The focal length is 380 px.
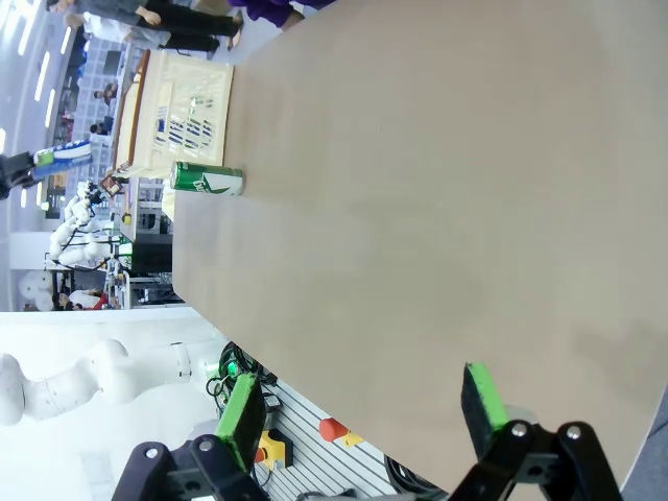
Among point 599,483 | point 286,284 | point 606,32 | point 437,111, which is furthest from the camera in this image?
point 286,284

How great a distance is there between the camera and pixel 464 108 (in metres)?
0.294

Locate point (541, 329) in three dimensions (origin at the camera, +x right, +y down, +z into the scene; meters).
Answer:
(0.156, 0.048, 0.243)

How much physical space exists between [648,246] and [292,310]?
435 millimetres

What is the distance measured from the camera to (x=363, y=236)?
0.407 m

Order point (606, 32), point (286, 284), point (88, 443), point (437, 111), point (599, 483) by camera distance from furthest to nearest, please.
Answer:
point (88, 443) → point (286, 284) → point (437, 111) → point (606, 32) → point (599, 483)

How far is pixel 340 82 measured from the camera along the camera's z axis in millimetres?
437

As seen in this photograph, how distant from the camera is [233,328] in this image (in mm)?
704

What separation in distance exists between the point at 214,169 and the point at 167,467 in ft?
1.940

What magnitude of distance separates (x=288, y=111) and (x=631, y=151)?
466mm

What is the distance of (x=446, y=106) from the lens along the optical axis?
0.311 meters

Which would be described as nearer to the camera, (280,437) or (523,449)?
(523,449)

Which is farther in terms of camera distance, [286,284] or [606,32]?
[286,284]

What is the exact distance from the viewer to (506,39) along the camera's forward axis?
0.250 metres

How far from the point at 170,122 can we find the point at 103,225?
9.060 ft

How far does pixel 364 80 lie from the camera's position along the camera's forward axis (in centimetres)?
40.2

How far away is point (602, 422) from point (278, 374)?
0.452 metres

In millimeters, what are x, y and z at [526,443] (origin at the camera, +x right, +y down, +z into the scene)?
(51, 46, 80)

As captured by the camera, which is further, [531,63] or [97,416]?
[97,416]

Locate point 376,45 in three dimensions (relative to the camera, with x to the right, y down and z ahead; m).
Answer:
(0.057, -0.248, 0.383)

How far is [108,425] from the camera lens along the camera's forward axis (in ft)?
3.857

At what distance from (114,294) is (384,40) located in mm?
2641

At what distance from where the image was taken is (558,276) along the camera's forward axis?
23.3 centimetres
